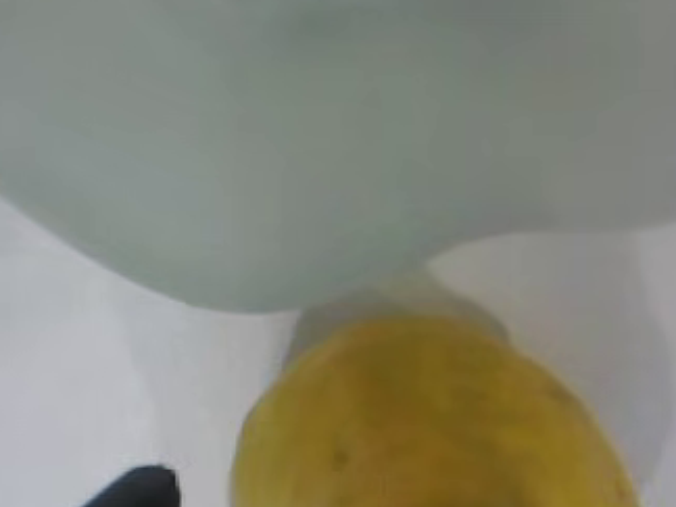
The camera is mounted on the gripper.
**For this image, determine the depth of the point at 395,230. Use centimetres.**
The point at 395,230 sits about 19.6 cm away.

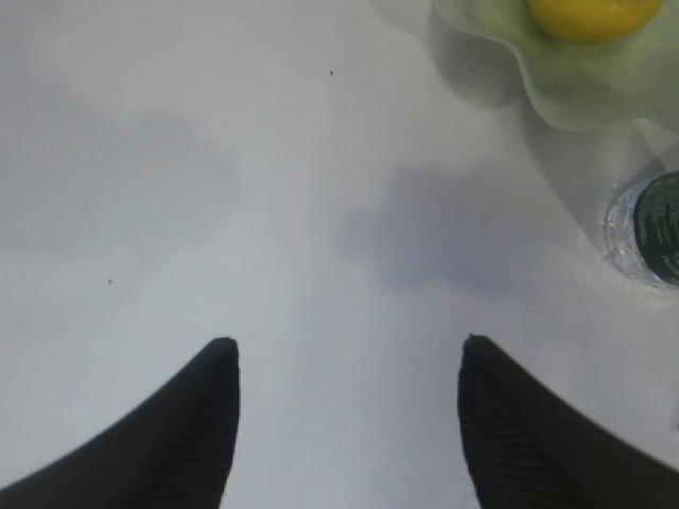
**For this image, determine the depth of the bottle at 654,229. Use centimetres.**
The bottle at 654,229 sits about 23.1 cm away.

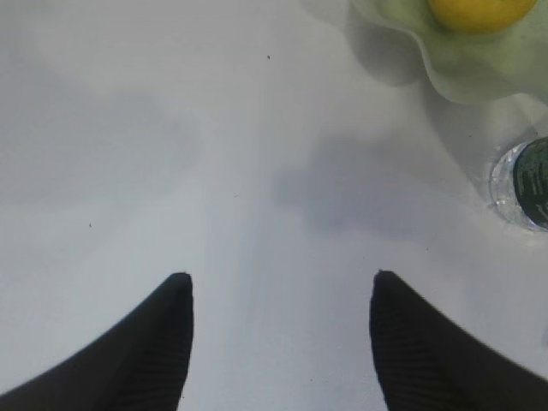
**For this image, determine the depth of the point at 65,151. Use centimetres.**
The point at 65,151 sits about 25.0 cm away.

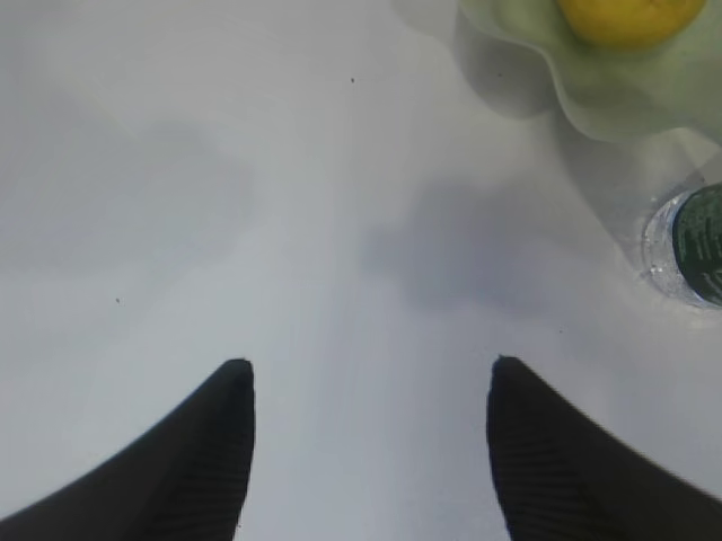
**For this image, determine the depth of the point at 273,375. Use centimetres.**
The point at 273,375 sits about 24.9 cm away.

